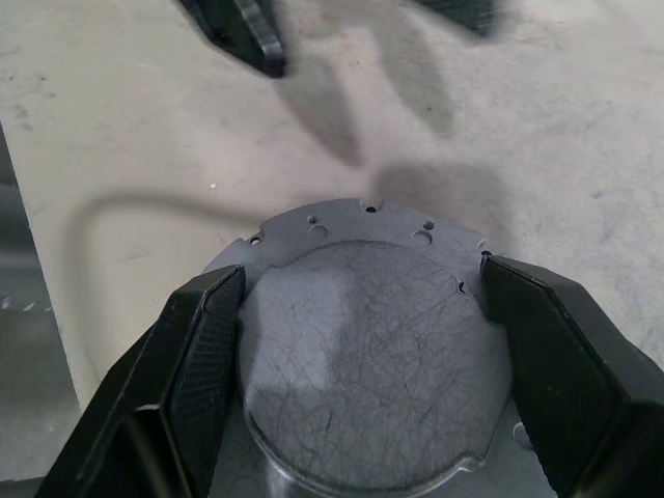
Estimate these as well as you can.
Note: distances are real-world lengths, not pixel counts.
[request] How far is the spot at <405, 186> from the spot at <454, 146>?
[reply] ~2.9cm
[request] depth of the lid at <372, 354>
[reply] ~8.8cm
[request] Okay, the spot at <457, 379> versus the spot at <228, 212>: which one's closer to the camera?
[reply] The spot at <457, 379>
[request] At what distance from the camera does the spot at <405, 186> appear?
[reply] ~15.7cm
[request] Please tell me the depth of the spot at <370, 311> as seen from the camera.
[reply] ~9.3cm
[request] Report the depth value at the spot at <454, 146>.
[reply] ~16.6cm
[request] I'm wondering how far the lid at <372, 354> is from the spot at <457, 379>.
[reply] ~1.8cm
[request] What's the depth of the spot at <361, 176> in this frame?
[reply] ~15.7cm
